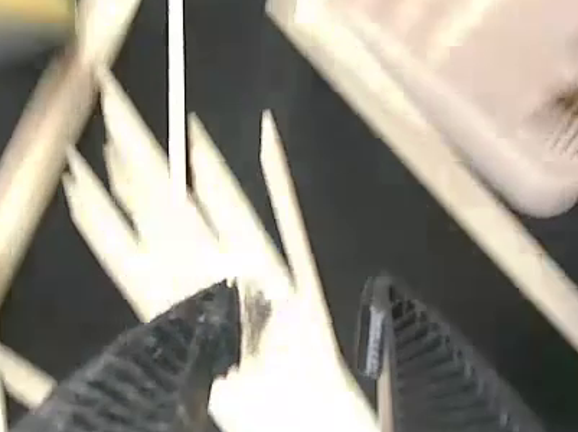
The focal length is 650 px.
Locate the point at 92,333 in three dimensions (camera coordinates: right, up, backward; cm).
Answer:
(-7.2, -4.3, -24.0)

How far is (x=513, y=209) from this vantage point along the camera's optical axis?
9.62 inches

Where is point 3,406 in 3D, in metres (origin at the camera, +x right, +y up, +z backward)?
(-0.105, -0.070, -0.242)

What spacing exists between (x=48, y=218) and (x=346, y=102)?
0.117 metres

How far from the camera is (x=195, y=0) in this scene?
0.235 metres

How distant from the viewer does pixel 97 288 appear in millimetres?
240

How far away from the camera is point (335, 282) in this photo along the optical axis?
242 mm

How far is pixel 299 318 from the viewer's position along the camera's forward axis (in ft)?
0.798

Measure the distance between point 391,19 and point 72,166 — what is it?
0.415 ft

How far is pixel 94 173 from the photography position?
0.782 ft

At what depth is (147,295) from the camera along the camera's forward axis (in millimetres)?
241

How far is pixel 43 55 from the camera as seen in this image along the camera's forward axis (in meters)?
0.236

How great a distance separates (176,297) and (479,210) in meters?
0.116

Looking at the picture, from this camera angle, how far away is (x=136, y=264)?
0.240 m

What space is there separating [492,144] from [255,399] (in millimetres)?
128

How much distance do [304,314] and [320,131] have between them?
6.8cm

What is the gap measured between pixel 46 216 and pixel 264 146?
8.3 cm

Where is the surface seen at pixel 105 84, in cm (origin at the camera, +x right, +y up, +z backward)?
(-6.7, 4.8, -23.6)
